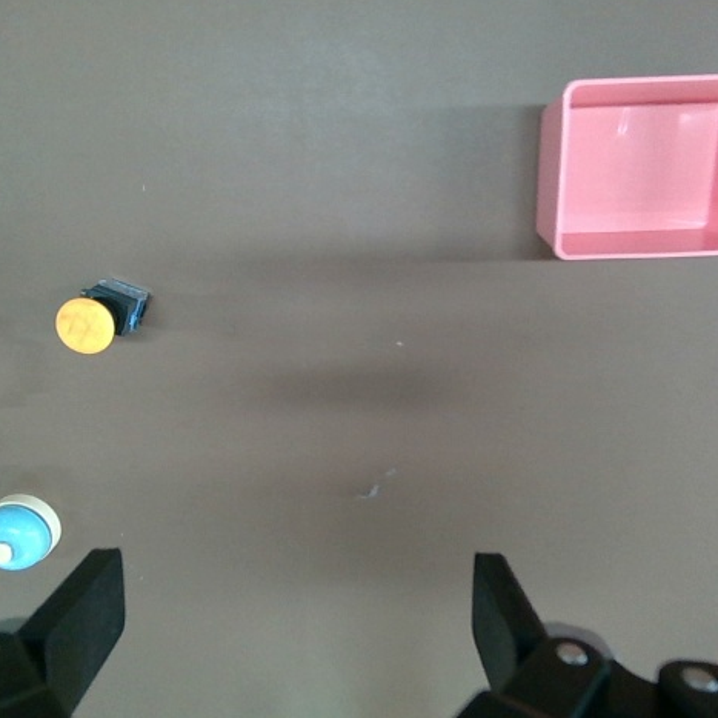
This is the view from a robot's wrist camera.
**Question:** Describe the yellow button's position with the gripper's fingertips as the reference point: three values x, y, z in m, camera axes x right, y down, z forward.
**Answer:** (-0.163, -0.079, 0.235)

